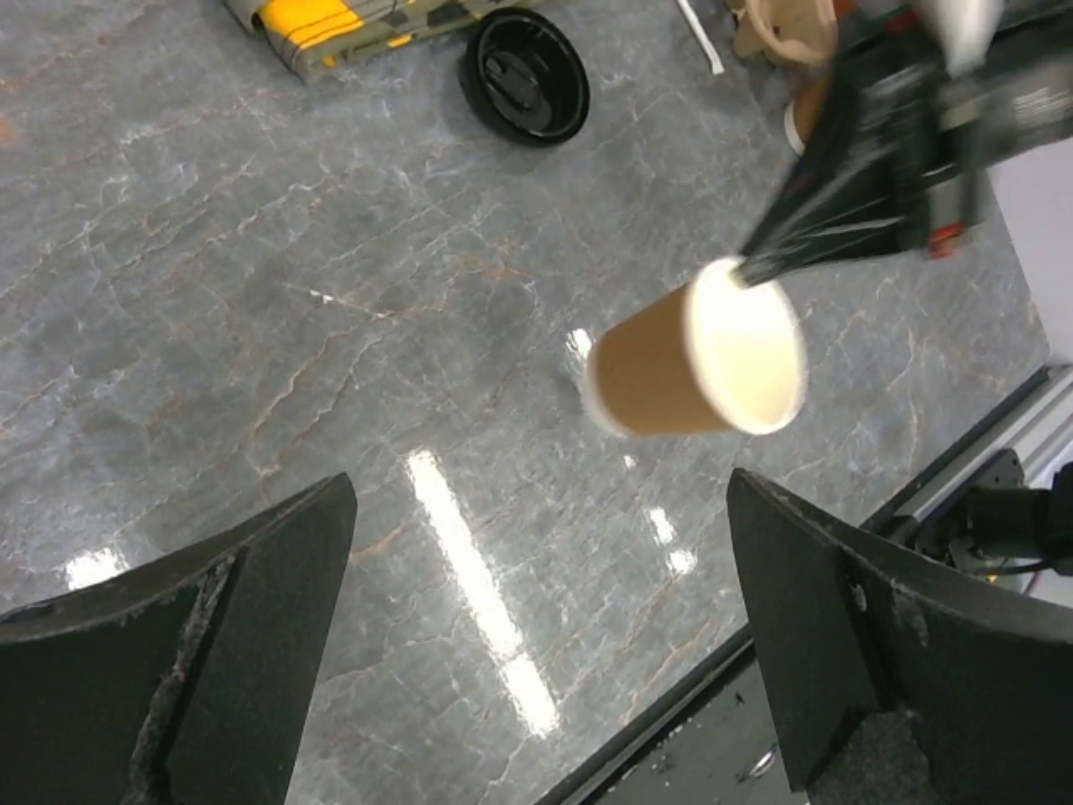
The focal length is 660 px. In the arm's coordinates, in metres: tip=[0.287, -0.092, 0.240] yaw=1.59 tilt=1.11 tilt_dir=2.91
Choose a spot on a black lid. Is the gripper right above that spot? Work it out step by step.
Black lid: pixel (523, 71)
Spot straight below the gripper: (352, 507)
Offset right in the picture ≈ 0.097 m
Offset up in the picture ≈ 0.288 m
Picture right, in the arm's axes = (cos(yaw), sin(yaw)) = (cos(1.59), sin(1.59)) = (-0.019, 1.000)
Picture up, in the arm's axes = (-sin(yaw), cos(yaw)) = (-1.000, -0.019)
Move = offset right · picture right + offset up · picture up = 0.097 · (-0.019, 1.000) + 0.288 · (-1.000, -0.019) = (-0.290, 0.092) m
Target = tip + move = (0.287, -0.092) + (-0.290, 0.092) = (-0.003, 0.000) m
Length of the move = √((-0.290)² + 0.092²) = 0.304 m
Lined up (within 0.02 m)? 0.304 ≥ 0.02, so no
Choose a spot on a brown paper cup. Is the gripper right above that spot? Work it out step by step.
Brown paper cup: pixel (710, 359)
Spot straight below the gripper: (352, 507)
Offset right in the picture ≈ 0.130 m
Offset up in the picture ≈ 0.065 m
Picture right, in the arm's axes = (cos(yaw), sin(yaw)) = (cos(1.59), sin(1.59)) = (-0.019, 1.000)
Picture up, in the arm's axes = (-sin(yaw), cos(yaw)) = (-1.000, -0.019)
Move = offset right · picture right + offset up · picture up = 0.130 · (-0.019, 1.000) + 0.065 · (-1.000, -0.019) = (-0.067, 0.129) m
Target = tip + move = (0.287, -0.092) + (-0.067, 0.129) = (0.220, 0.037) m
Length of the move = √((-0.067)² + 0.129²) = 0.145 m
Lined up (within 0.02 m)? 0.145 ≥ 0.02, so no
